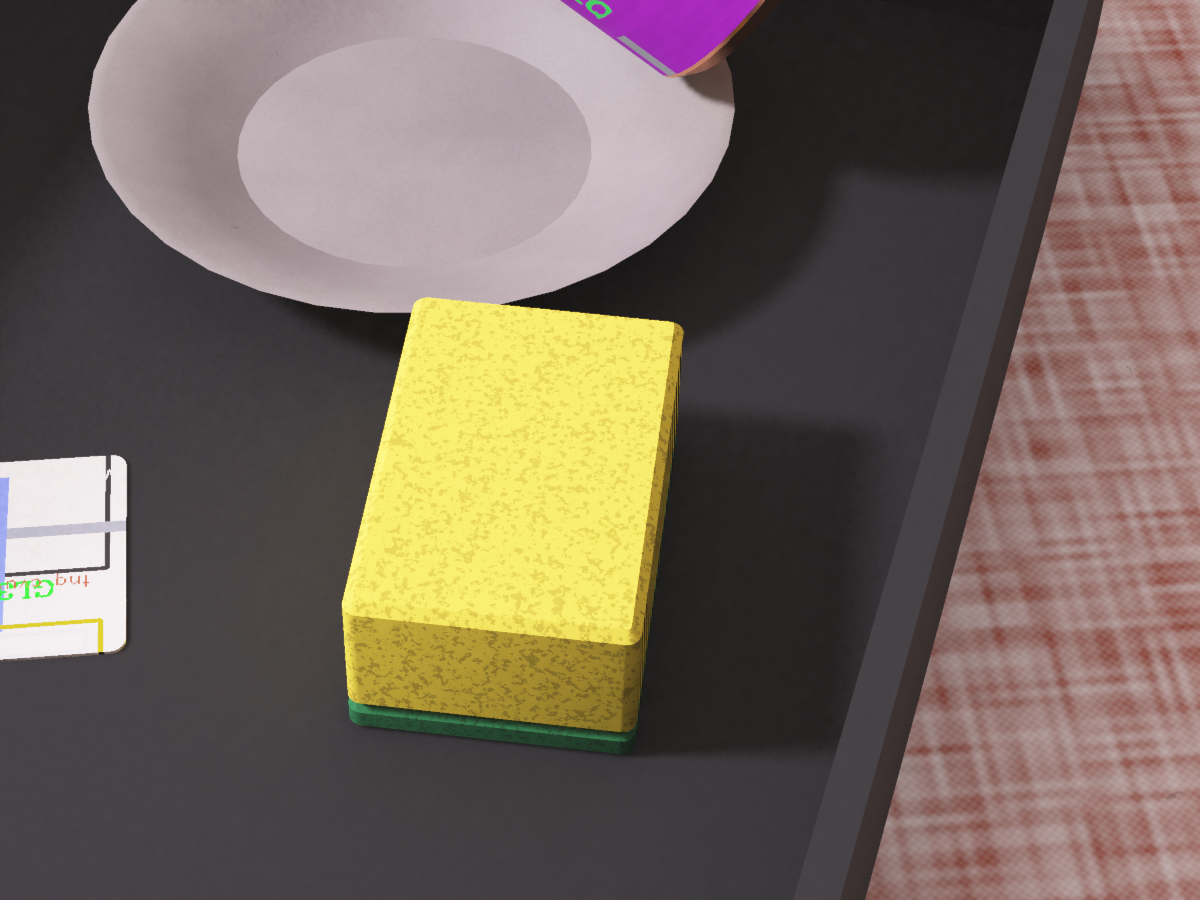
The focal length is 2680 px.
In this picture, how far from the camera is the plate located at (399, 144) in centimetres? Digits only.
64.0
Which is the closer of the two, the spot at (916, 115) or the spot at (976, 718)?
spot at (976, 718)
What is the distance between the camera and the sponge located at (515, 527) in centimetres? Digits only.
51.4
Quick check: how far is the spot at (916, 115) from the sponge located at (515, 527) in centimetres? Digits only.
19.8
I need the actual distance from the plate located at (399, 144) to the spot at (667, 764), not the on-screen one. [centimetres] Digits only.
18.9
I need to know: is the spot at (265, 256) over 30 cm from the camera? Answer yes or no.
Yes
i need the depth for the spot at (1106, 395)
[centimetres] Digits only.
59.9
